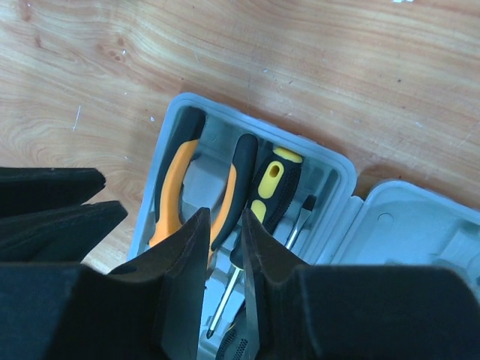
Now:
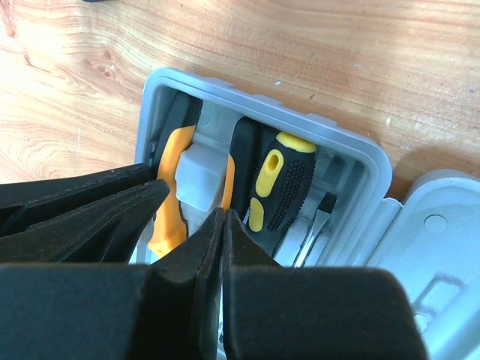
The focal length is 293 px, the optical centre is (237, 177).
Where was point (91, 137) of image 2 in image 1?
[90, 115]
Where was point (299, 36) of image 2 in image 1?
[283, 36]
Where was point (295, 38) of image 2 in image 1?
[281, 38]
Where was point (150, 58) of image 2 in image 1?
[160, 47]
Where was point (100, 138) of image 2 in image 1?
[100, 115]
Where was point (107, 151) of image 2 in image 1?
[105, 128]
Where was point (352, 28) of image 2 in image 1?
[322, 33]
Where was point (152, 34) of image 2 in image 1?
[165, 27]
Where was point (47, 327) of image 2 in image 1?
on the gripper
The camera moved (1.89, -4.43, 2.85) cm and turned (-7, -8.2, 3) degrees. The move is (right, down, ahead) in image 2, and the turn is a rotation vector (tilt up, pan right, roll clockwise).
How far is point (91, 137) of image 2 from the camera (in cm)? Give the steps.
In image 1: (90, 115)
Lens distortion: small
Corrected for the turn = (90, 115) rotated by (7, 8.2, -3) degrees = (132, 88)
Disparity in y = 88 - 137 = -49 px
Pixels from centre = 88 - 177 = -89 px
Depth = (focal length * move down - pixels from centre * move ahead) / disparity = (293 * (-4.43) - (-89) * 2.85) / (-49) = (-1297.99 - (-253.65)) / (-49) = -1044.34 / (-49) = 21.3 cm
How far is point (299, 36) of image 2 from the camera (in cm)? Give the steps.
In image 1: (283, 36)
Lens distortion: small
Corrected for the turn = (283, 36) rotated by (7, 8.2, -3) degrees = (323, -21)
Disparity in y = -21 - 36 = -57 px
Pixels from centre = -21 - 177 = -198 px
Depth = (focal length * move down - pixels from centre * move ahead) / disparity = (293 * (-4.43) - (-198) * 2.85) / (-57) = (-1297.99 - (-564.3)) / (-57) = -733.69 / (-57) = 12.9 cm
